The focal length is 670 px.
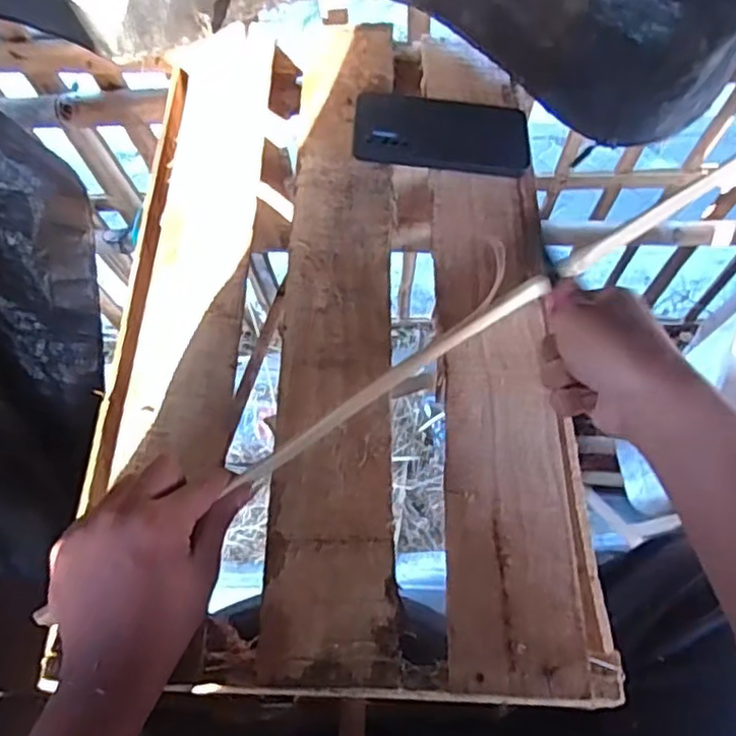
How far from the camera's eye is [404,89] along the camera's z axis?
2.276ft

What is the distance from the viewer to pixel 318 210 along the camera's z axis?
0.574 metres

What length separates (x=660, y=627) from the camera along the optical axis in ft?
1.677

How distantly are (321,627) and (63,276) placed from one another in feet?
1.645

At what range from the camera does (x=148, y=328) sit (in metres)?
0.515

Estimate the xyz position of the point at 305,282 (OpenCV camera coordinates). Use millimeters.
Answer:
(-51, -70, 549)

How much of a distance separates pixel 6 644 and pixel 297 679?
276 mm

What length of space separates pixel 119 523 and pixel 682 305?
1.306m

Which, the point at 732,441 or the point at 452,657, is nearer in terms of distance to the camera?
the point at 732,441

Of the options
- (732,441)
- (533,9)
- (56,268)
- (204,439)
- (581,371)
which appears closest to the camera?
(732,441)

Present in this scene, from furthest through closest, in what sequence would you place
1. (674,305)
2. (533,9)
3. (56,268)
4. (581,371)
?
(674,305) > (56,268) > (533,9) > (581,371)

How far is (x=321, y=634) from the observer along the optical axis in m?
0.410

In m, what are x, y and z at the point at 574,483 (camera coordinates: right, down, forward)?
(0.152, 0.085, 0.492)

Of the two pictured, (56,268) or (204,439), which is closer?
(204,439)

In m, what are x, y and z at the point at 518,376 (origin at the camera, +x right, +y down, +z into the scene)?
(0.114, 0.007, 0.505)

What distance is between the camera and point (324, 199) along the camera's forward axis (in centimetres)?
58.0

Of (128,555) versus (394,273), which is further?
(394,273)

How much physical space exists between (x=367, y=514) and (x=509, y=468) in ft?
0.342

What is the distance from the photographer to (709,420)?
1.139 feet

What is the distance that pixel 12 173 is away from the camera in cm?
64.3

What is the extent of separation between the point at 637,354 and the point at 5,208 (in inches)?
23.94

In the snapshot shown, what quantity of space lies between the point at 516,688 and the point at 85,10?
2.025 feet

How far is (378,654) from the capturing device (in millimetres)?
405
